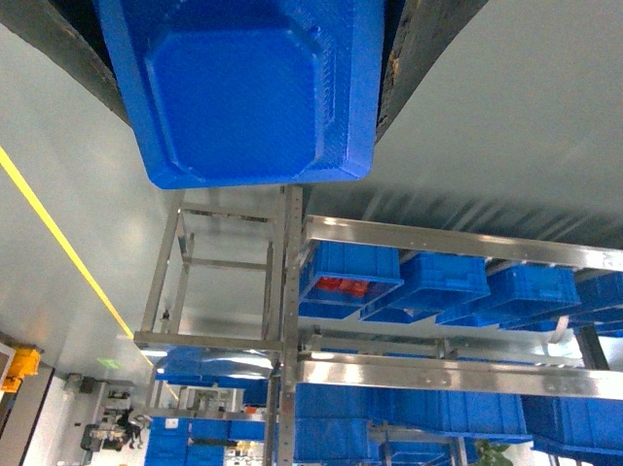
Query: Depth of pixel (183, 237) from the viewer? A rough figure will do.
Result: 2.0 m
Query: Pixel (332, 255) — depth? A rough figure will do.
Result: 1.6 m
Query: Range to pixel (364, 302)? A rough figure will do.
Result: 2.0 m
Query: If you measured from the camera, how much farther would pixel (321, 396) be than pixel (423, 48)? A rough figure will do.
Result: 1.6 m
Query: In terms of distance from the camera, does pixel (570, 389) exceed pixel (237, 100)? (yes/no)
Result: Yes
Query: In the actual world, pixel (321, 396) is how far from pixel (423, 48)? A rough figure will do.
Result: 1.8 m
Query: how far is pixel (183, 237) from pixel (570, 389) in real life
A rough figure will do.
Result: 1.7 m
